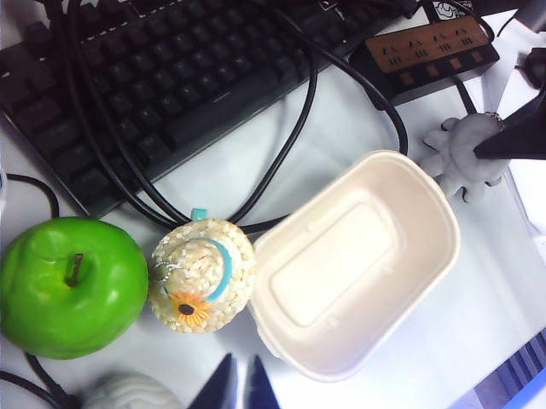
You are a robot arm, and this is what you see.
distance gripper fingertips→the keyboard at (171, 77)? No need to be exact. 26 cm from the fingertips.
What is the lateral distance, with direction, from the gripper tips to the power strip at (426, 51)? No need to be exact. Around 17 cm right.
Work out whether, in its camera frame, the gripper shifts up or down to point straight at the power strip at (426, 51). Go up.
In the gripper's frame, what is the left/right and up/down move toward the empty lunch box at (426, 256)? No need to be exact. You'd move 14 cm right and 14 cm down.
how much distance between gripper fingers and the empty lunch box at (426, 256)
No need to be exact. My estimate: 30 cm.
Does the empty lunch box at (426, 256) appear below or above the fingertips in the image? In the image, the empty lunch box at (426, 256) is above the fingertips.
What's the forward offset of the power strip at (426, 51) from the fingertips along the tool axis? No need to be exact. The power strip at (426, 51) is 40 cm ahead.
